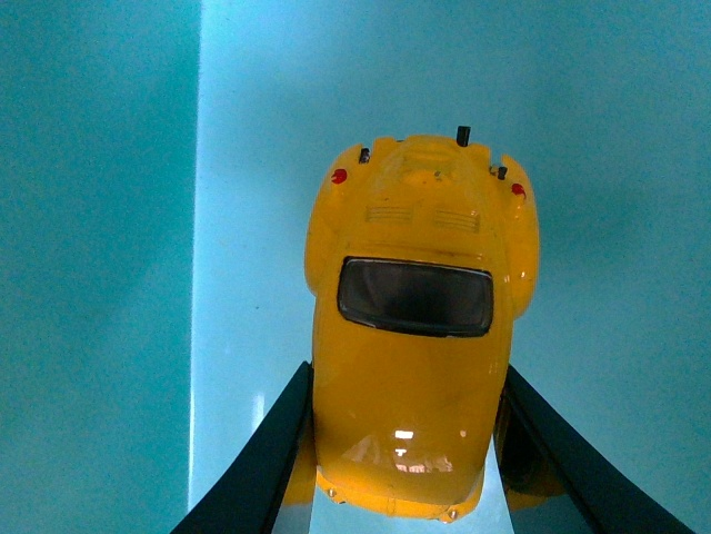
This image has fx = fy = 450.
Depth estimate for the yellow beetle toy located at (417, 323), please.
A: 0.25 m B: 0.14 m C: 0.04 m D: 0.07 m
D
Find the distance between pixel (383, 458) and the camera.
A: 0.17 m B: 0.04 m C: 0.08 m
C
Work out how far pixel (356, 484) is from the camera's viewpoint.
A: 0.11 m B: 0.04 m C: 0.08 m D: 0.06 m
C
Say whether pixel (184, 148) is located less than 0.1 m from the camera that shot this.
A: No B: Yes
A
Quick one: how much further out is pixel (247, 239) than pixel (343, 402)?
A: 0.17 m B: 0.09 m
B
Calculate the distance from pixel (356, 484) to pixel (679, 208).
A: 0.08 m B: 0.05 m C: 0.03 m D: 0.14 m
D
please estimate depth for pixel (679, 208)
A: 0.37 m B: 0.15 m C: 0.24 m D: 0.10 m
B
